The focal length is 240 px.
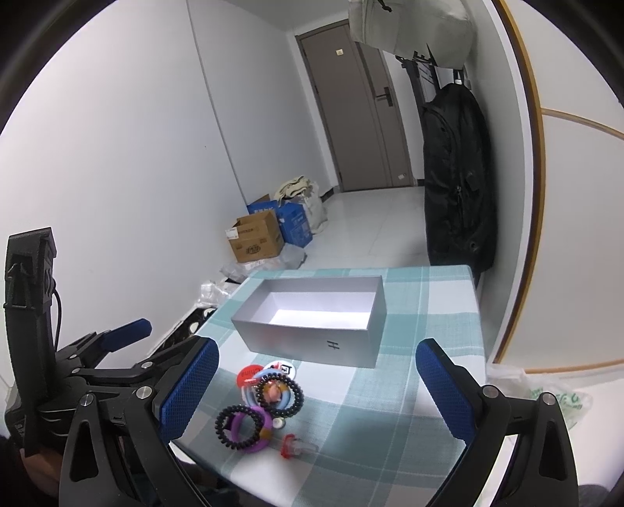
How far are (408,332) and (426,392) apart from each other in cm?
8.9

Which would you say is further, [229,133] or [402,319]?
[229,133]

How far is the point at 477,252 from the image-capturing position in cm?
41.0

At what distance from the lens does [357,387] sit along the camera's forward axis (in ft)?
0.77

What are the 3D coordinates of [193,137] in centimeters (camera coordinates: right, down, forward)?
(-70.1, -74.6, 106.3)

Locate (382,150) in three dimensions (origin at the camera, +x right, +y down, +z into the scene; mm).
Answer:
(661, -1249, 2215)

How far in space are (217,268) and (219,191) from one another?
1.493 ft

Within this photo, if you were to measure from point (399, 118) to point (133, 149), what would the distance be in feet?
7.35

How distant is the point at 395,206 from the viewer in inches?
74.44

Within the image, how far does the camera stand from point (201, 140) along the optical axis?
111.4cm

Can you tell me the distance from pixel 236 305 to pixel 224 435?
0.891ft

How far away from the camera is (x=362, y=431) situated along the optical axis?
0.614 ft

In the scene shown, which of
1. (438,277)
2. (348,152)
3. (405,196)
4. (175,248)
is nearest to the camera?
(438,277)

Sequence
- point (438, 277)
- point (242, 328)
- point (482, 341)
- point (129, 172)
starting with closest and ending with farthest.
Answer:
point (482, 341) < point (242, 328) < point (438, 277) < point (129, 172)

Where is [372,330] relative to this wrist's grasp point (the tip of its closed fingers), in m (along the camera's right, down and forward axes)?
(0.054, 0.026, 0.110)

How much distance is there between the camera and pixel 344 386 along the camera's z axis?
0.786ft

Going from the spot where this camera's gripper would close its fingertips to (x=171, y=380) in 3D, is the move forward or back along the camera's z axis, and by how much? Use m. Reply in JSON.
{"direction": "back", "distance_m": 0.060}

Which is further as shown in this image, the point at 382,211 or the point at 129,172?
the point at 382,211

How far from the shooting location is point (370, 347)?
0.763 ft

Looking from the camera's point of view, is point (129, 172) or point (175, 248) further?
point (175, 248)

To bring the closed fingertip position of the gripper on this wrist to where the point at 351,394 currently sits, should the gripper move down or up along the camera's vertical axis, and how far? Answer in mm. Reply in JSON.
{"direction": "down", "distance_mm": 94}

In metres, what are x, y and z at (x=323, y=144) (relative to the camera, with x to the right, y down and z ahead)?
(0.052, -1.392, 2.388)

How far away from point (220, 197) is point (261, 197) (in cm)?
38.4

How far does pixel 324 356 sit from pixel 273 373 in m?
0.06

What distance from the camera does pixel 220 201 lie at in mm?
1295

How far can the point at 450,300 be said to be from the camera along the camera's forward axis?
0.30m

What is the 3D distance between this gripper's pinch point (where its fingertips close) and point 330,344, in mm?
127
